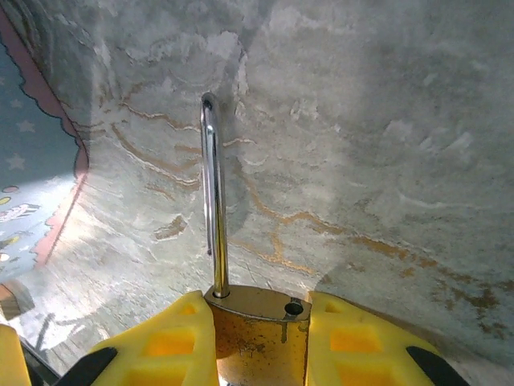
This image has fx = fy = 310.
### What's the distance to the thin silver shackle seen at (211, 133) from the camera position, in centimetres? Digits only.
8.4

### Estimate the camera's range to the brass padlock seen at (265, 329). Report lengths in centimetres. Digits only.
7.3

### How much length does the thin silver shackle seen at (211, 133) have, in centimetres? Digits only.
5.8

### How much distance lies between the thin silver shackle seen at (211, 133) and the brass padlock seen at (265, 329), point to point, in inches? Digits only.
2.0

